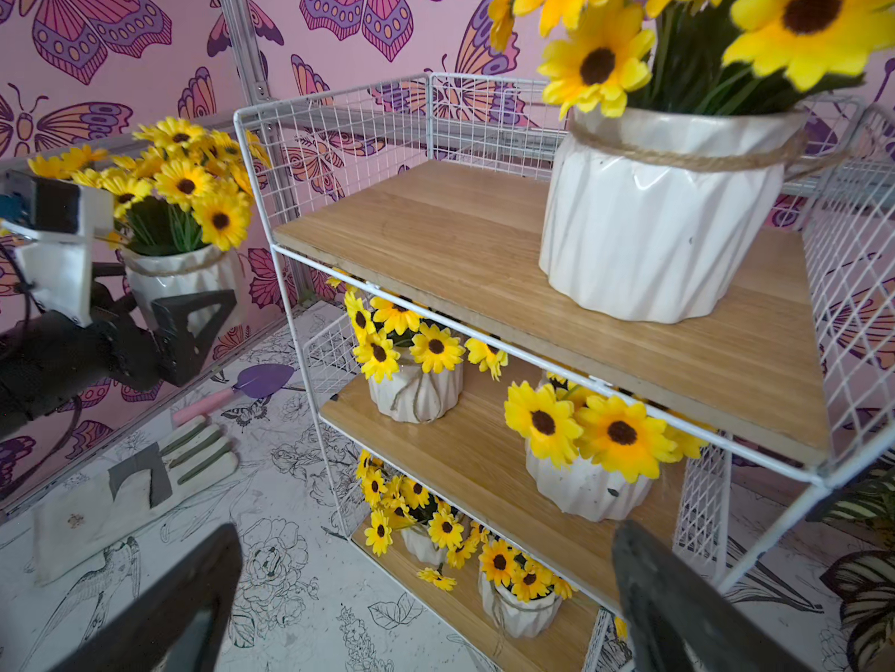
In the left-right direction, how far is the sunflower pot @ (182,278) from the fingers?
I'd say 0.205 m to the left.
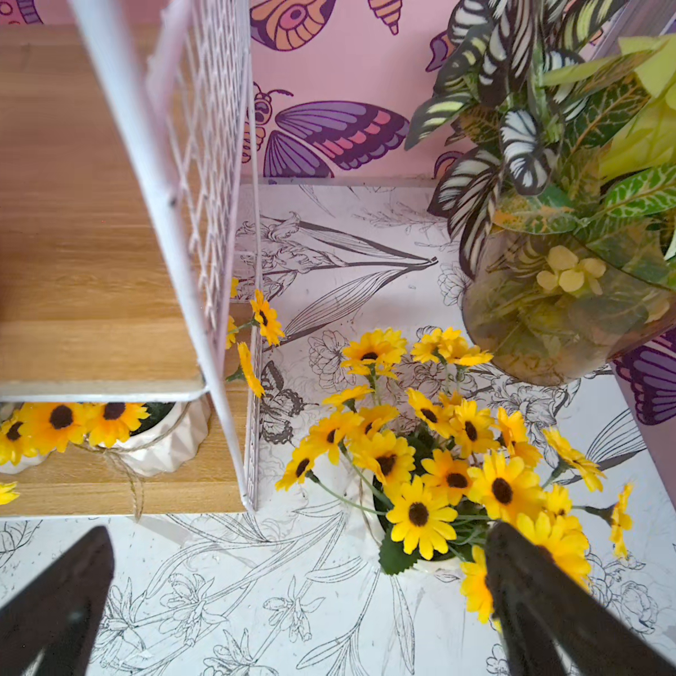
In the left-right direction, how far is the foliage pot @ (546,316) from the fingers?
I'd say 0.211 m to the right.
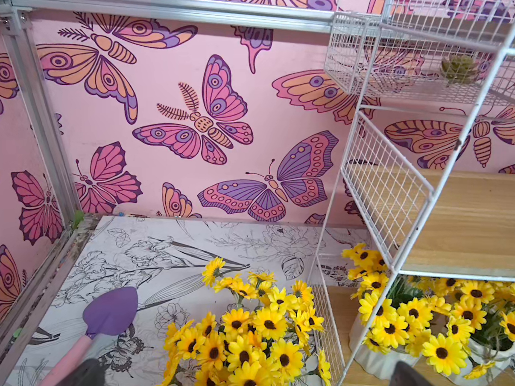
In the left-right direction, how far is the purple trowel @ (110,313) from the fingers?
I'd say 0.222 m to the left.
